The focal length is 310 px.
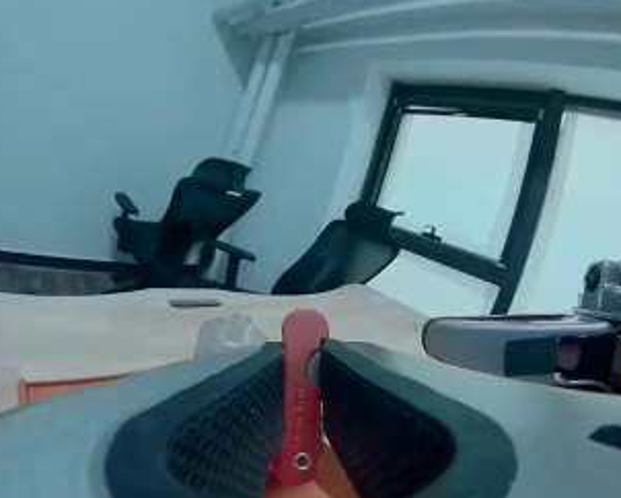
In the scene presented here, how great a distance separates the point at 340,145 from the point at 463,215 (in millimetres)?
750

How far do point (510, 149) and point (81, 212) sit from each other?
248.3cm

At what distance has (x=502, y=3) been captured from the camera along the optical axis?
95.0cm

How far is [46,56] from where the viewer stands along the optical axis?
1.178m

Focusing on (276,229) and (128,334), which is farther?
(276,229)

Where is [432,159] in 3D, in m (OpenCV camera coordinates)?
(0.681, -0.476, 1.611)

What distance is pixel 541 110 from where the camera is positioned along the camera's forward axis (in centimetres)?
118.0

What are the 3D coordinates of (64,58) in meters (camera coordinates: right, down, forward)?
(-1.411, -1.035, 1.254)

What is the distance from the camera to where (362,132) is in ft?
5.422

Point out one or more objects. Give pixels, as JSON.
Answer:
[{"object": "red utility knife", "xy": [295, 414]}]

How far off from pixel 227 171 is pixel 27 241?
1381 mm

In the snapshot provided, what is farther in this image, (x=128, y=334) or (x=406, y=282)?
(x=406, y=282)

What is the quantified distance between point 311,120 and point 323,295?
1.266 metres

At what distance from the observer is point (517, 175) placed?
132.4cm

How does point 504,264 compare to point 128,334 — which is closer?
point 128,334

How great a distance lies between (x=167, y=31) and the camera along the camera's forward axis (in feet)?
5.205

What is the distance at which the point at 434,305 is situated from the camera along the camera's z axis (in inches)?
61.93

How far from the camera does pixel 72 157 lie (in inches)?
59.90
